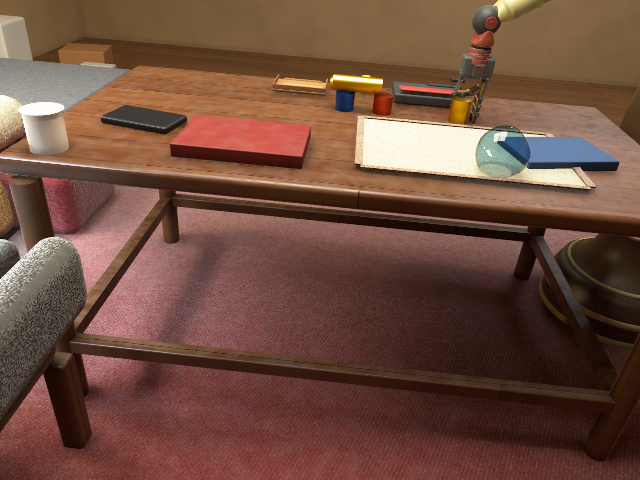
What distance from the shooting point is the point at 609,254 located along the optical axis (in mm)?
1993

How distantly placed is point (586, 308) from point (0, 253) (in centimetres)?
202.1

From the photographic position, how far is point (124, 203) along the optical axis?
263.6cm

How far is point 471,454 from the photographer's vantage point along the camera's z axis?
1.522 meters

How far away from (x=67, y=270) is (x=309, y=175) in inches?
22.21

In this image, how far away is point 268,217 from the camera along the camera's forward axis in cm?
261.7

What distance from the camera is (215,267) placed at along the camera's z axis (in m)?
2.223

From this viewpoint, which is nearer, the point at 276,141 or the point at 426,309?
the point at 276,141

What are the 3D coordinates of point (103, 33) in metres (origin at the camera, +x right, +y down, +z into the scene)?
(-2.333, -2.225, 5.712)

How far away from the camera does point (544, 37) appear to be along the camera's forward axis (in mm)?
5373

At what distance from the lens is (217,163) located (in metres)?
1.268

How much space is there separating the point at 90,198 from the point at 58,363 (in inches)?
50.65

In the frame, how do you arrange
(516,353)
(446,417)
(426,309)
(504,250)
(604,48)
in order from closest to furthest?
(446,417) < (516,353) < (426,309) < (504,250) < (604,48)

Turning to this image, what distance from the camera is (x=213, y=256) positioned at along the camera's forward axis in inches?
90.23

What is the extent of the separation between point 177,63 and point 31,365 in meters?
4.573

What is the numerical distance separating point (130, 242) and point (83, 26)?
188.33 inches

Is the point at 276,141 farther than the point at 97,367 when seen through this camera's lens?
No

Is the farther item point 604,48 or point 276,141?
point 604,48

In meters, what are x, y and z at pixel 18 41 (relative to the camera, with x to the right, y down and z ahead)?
(-2.099, -1.382, 3.691)

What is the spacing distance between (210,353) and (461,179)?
0.820 meters

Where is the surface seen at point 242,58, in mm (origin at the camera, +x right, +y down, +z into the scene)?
(-792, -1856, 5420)

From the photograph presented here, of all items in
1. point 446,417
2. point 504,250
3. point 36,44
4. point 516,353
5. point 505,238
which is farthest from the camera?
point 36,44

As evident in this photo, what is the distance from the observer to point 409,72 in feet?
17.733
